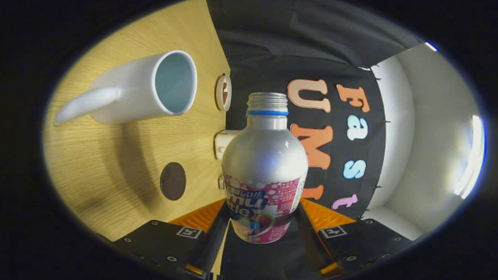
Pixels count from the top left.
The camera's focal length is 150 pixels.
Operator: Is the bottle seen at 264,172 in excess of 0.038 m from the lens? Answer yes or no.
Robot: yes
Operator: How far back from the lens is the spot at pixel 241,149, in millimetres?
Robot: 98 mm
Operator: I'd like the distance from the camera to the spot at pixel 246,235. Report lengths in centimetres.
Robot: 11.4 cm
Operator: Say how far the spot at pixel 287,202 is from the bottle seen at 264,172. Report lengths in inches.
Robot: 1.5 in
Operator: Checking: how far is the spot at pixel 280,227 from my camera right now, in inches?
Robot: 4.4 in
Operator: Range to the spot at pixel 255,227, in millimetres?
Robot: 105 mm
